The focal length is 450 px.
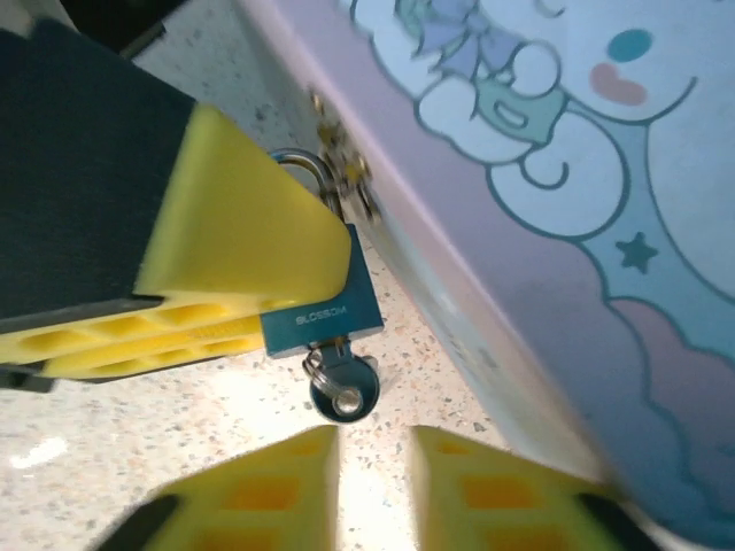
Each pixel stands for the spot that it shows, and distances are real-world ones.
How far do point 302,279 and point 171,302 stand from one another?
0.02 metres

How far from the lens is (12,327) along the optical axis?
0.200ft

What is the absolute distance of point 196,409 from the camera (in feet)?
0.69

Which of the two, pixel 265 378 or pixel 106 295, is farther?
pixel 265 378

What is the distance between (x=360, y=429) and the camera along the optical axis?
0.601 ft

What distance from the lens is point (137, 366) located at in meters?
0.10

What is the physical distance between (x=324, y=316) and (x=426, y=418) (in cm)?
10.2

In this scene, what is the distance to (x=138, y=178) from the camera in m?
0.07

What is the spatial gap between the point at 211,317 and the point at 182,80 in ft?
0.65

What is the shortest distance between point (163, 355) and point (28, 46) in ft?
0.21

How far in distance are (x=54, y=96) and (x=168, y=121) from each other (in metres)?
0.02

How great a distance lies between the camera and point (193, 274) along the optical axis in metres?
0.07

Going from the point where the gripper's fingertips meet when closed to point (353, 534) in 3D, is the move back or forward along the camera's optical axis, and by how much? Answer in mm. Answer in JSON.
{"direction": "forward", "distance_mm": 87}

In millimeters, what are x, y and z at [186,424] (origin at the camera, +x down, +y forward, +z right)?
(68, 211, -86)

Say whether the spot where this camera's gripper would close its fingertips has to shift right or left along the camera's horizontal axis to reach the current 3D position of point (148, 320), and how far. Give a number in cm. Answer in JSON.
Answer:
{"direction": "left", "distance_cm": 3.9}

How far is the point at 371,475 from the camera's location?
0.591 ft

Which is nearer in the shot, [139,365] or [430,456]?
[430,456]

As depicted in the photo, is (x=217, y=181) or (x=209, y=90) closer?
(x=217, y=181)

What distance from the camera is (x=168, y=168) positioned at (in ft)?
0.23

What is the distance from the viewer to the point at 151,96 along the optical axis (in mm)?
73

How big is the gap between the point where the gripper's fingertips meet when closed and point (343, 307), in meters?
0.03

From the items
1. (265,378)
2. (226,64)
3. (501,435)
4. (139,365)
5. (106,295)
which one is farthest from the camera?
(226,64)

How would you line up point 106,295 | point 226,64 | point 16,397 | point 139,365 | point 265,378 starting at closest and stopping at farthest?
point 106,295, point 139,365, point 265,378, point 226,64, point 16,397

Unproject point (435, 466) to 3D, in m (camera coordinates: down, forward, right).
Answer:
(0.030, 0.072, 0.011)

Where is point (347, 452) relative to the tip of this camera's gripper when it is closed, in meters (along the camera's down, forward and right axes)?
(0.036, 0.091, -0.010)

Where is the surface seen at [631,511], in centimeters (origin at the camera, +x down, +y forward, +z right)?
(3.3, 6.2, 3.7)

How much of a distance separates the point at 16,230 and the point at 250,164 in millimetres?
35
